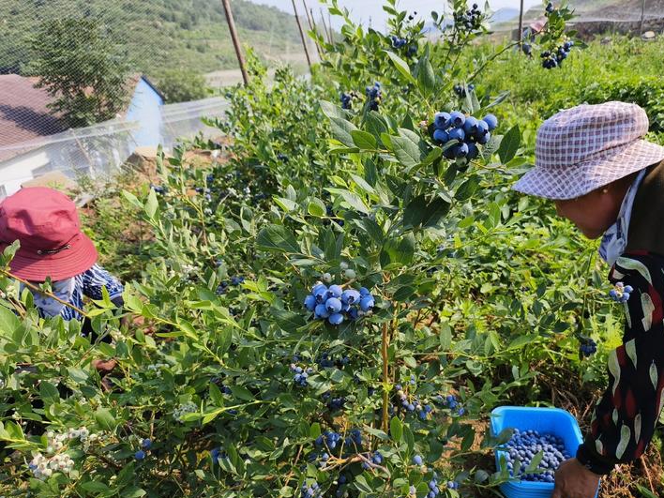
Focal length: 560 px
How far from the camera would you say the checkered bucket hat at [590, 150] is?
96.4 cm
